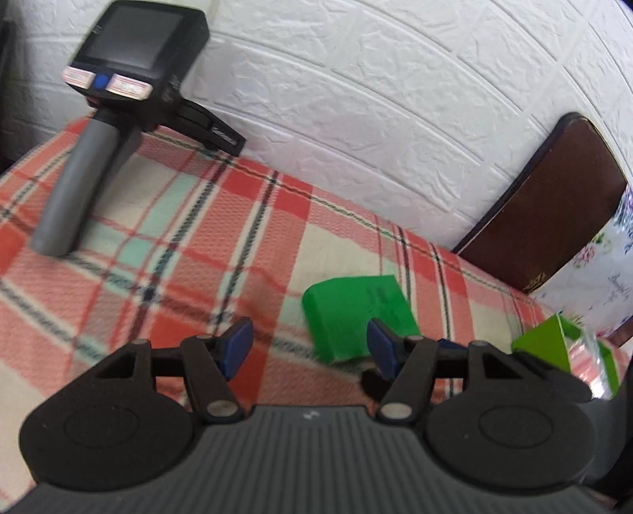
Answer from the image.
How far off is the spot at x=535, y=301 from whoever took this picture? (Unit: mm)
375 millimetres.
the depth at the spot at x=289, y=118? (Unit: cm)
27.2 centimetres.
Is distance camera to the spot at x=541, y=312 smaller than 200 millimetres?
No.
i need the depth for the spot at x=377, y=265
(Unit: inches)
10.3 inches.
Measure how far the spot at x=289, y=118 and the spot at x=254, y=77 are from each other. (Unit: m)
0.055 metres.
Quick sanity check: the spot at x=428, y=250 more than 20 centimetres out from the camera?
Yes.
